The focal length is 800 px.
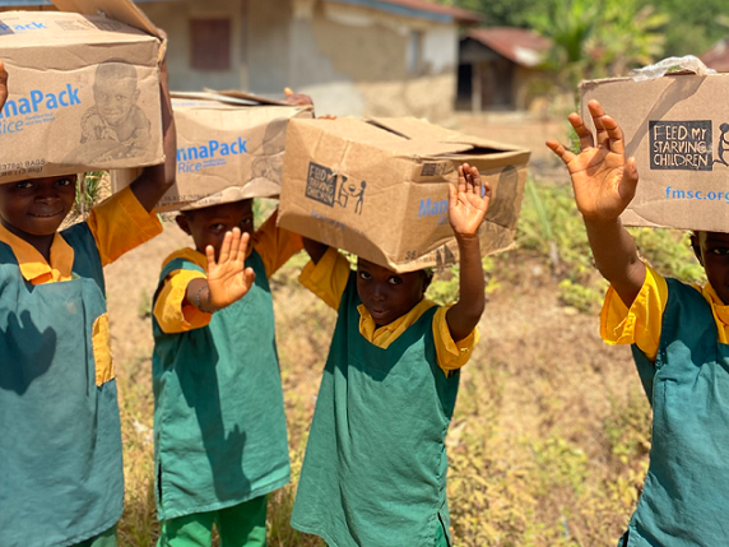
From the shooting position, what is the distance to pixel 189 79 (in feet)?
36.7

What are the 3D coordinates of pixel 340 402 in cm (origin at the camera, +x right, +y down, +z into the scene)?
(-6, 34, 214)

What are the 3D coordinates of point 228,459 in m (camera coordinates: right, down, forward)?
(-0.40, 0.55, 2.40)

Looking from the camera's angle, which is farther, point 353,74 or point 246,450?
point 353,74

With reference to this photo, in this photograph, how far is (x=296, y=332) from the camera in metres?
4.45

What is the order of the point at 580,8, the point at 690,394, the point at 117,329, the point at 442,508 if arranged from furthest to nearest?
the point at 580,8 > the point at 117,329 > the point at 442,508 > the point at 690,394

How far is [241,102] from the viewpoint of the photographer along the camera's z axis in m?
2.47

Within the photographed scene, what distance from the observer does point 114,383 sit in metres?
2.20

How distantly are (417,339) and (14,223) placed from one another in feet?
3.34

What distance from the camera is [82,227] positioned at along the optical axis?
2.19m

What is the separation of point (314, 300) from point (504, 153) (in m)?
2.94

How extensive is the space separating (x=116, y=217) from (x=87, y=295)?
25 centimetres

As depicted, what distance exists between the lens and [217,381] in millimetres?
2374

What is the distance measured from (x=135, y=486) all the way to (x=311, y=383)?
1172mm

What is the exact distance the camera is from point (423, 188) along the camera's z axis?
1810mm

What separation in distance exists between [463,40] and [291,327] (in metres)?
21.2

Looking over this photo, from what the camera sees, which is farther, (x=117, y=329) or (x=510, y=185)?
(x=117, y=329)

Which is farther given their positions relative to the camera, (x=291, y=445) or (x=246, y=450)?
(x=291, y=445)

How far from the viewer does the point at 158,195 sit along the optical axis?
223cm

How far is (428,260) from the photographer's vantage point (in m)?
1.90

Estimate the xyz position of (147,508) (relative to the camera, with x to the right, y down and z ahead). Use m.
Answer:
(-0.80, 0.87, 3.05)

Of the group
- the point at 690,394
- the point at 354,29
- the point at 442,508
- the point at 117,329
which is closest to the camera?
the point at 690,394

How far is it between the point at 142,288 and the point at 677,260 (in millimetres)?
3314
